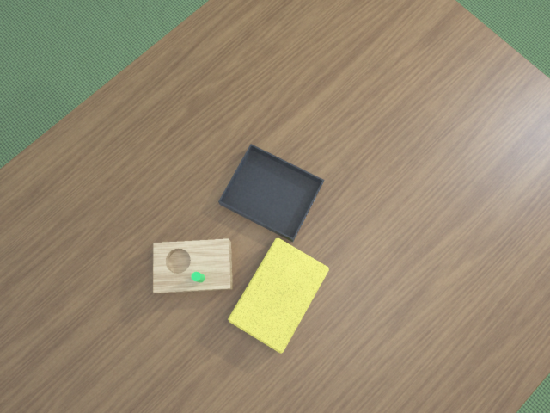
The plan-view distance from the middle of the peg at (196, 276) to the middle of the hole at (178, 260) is 3.2 cm.
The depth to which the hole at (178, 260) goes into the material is 1.5 cm.
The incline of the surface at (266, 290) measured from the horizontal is 0°.
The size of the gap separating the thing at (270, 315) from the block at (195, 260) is 1.5 cm.
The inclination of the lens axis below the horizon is 77°.
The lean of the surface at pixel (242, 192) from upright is 90°.
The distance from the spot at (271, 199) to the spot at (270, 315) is 13.9 cm.
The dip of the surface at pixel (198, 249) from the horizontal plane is 0°.
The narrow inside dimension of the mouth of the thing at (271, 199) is 7.8 cm.
